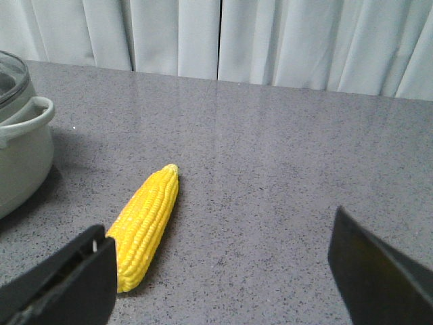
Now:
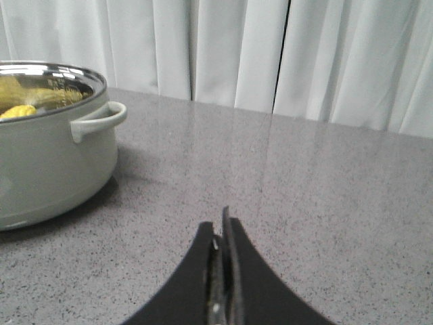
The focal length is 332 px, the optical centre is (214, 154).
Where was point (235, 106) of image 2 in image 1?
[179, 75]
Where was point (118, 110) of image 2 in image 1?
[45, 105]
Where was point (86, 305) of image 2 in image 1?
hidden
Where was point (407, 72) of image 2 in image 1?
[342, 31]
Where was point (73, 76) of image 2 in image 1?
out of view
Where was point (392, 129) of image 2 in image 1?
[331, 88]
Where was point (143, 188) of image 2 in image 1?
[86, 179]
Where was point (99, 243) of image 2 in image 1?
[44, 244]
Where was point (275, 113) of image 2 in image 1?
[220, 79]
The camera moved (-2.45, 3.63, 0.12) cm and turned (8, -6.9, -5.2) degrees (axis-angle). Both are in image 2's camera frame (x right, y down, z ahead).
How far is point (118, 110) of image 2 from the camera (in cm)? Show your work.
Match in image 1: (45, 105)
Lens distortion: small
With the camera's turn undone = (45, 105) rotated by (-8, 6.9, 5.2) degrees = (97, 141)
Disparity in y = 141 - 110 = 31 px
Pixels from centre = 141 - 154 = -13 px
Depth = (focal length · move down - pixels from centre · move ahead) / disparity = (332 · 3.63 - (-13) · 0.12) / 31 = (1205.16 - (-1.56)) / 31 = 1206.72 / 31 = 38.9 cm
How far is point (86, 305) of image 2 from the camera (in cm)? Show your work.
Match in image 1: hidden, so can't triangulate
Depth by eye ≈ 29.6 cm
